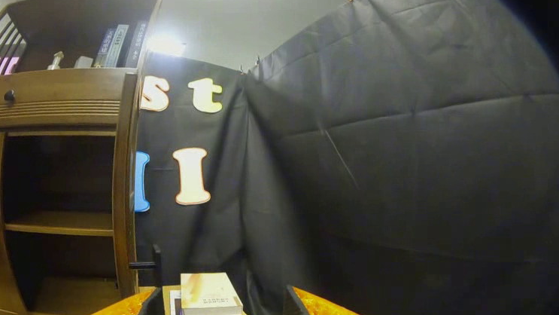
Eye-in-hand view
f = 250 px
Pixel (414,220) has a depth from the camera of 518 mm.
Between pixel (404,267) and pixel (360,129), the object deeper in the scene is pixel (360,129).
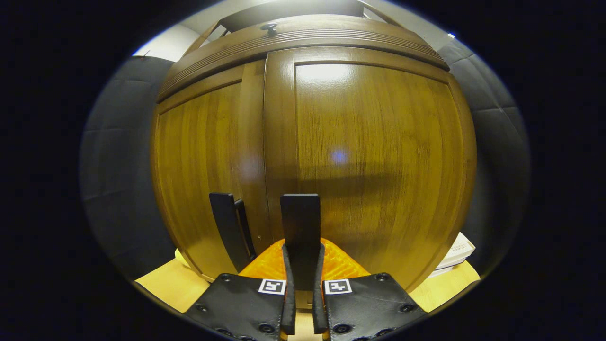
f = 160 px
Pixel (224,126) has a depth from the camera of 155 mm.
Between pixel (381,209) and pixel (289,241), the object deeper in the scene is pixel (381,209).
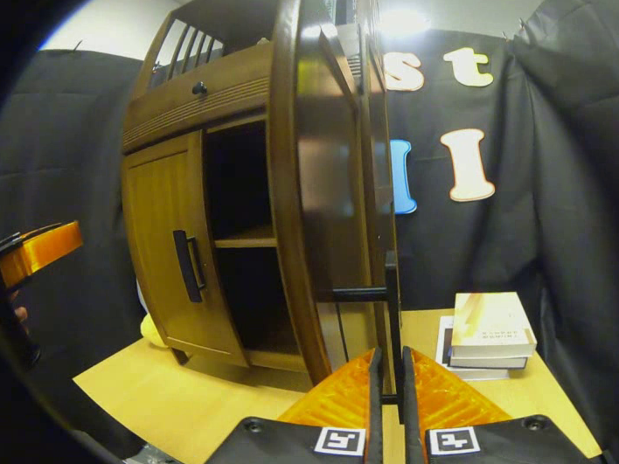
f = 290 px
Pixel (583,65) has a depth from the camera of 348 mm.
Between pixel (394,97) and pixel (319,356), the object deeper in the scene is pixel (394,97).
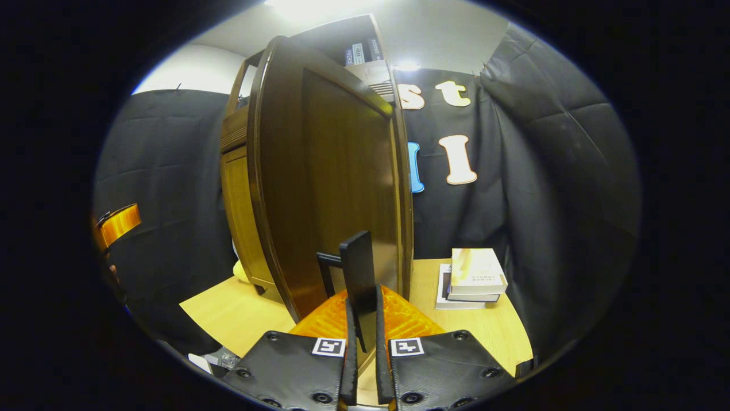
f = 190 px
The flat black door handle at (359,275) has a depth from the camera of 111 mm.
Between pixel (283,197) and pixel (490,219), the object deeper in the scene is pixel (490,219).
